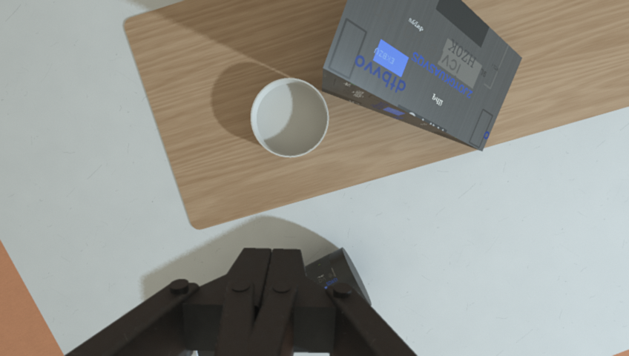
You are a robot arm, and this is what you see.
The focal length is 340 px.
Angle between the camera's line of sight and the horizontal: 83 degrees
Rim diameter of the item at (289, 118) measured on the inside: 2.8 inches
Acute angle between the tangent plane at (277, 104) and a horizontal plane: 0 degrees
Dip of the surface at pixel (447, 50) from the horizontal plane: 33 degrees
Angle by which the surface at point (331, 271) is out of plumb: 43 degrees
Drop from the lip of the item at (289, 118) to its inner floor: 0.8 inches
